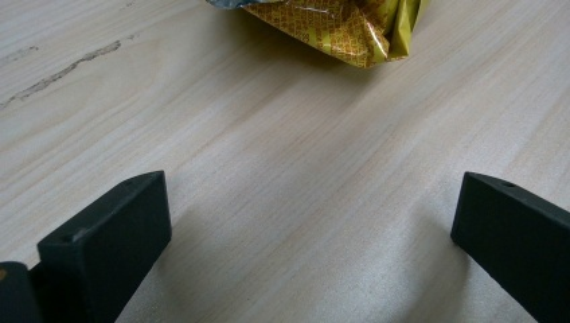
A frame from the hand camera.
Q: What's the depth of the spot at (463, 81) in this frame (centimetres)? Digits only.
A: 13.1
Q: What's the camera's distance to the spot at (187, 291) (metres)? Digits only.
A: 0.094
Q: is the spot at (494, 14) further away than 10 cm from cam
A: Yes
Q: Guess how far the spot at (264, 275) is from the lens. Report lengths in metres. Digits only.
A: 0.096
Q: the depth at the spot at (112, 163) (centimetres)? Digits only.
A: 11.3
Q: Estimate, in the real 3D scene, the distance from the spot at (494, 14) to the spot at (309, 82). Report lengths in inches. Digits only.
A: 4.2
